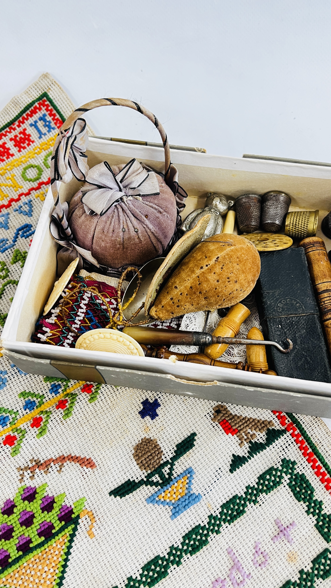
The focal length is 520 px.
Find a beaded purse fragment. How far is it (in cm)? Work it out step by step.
Location: (77, 312)
Edges: (33, 341), (115, 287)
Apparent span = √((115 − 33)² + (341 − 287)²) = 98 px
Real span ≈ 5.6 cm
Distance = focal length × real span / apparent span = 520 × 5.6 / 98 = 29.7 cm
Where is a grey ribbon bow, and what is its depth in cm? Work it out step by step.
Location: (116, 186)
Edges: (82, 195), (155, 176)
Apparent span = √((155 − 82)² + (195 − 176)²) = 75 px
Real span ≈ 4.4 cm
Distance = focal length × real span / apparent span = 520 × 4.4 / 75 = 30.5 cm
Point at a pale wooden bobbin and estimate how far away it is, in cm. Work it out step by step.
Location: (227, 329)
Edges: (209, 357), (243, 304)
Apparent span = √((243 − 209)² + (357 − 304)²) = 63 px
Real span ≈ 3.6 cm
Distance = focal length × real span / apparent span = 520 × 3.6 / 63 = 29.7 cm
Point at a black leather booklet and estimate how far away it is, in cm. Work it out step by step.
Location: (291, 316)
Edges: (275, 251), (307, 378)
Apparent span = √((307 − 275)² + (378 − 251)²) = 131 px
Real span ≈ 7.7 cm
Distance = focal length × real span / apparent span = 520 × 7.7 / 131 = 30.6 cm
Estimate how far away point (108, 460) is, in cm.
29.5
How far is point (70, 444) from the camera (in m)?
0.299
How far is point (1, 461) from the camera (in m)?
0.295
